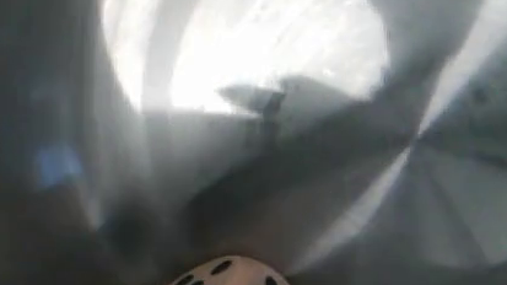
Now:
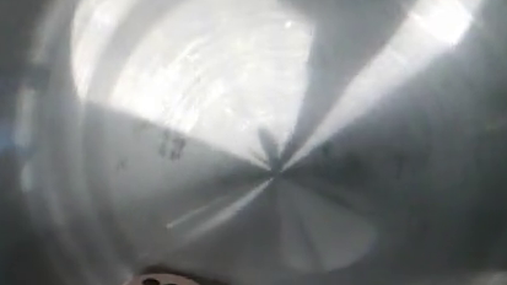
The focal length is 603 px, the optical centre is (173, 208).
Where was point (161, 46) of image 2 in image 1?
[222, 9]
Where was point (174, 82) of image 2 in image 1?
[248, 53]
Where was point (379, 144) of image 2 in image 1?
out of view
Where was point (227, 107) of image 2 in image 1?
[325, 69]
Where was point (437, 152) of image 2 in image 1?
out of view
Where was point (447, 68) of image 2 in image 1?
out of view
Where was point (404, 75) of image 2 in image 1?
out of view
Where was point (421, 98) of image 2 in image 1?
out of view
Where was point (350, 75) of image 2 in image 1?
out of view
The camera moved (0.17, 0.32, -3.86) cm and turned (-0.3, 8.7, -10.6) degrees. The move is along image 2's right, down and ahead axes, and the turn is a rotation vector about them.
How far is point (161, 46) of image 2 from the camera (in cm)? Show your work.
Match in image 1: (222, 9)
Lens distortion: small
Corrected for the turn = (222, 9) rotated by (0.3, -8.7, 10.6) degrees = (167, 11)
Parallax in y = 11 - 46 = -35 px
Pixels from centre = 11 - 208 = -197 px
Depth = (focal length · move down - pixels from centre · move ahead) / parallax = (603 · 0.32 - (-197) · (-3.86)) / (-35) = (192.96 - 760.42) / (-35) = -567.46 / (-35) = 16.2 cm
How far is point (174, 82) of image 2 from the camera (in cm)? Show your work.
Match in image 1: (248, 53)
Lens distortion: small
Corrected for the turn = (248, 53) rotated by (0.3, -8.7, 10.6) degrees = (184, 59)
Parallax in y = 59 - 82 = -23 px
Pixels from centre = 59 - 208 = -149 px
Depth = (focal length · move down - pixels from centre · move ahead) / parallax = (603 · 0.32 - (-149) · (-3.86)) / (-23) = (192.96 - 575.14) / (-23) = -382.18 / (-23) = 16.6 cm
